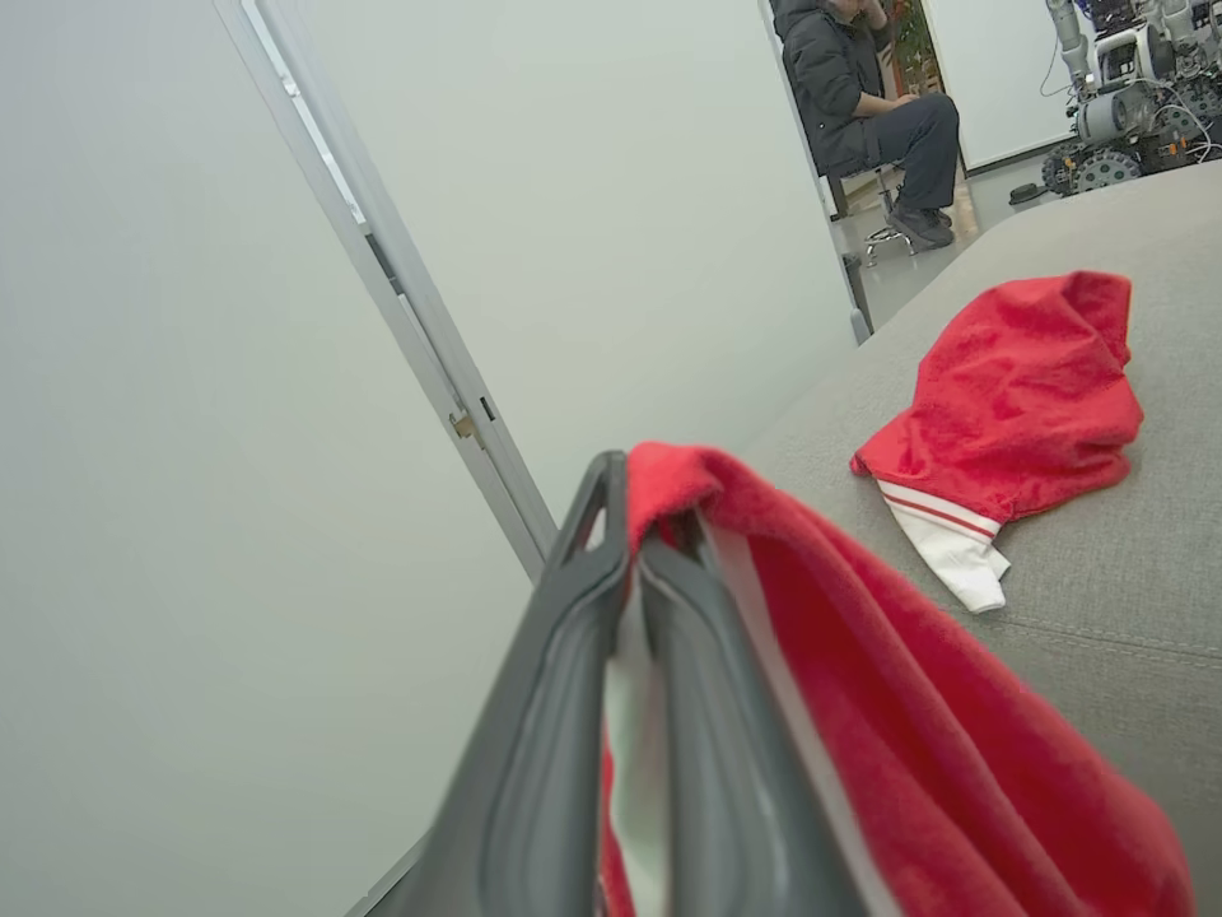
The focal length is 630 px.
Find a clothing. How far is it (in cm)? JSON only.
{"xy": [1004, 441], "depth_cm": 41.2}
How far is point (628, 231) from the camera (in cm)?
102.6
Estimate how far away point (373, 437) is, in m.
0.749
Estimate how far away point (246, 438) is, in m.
0.659
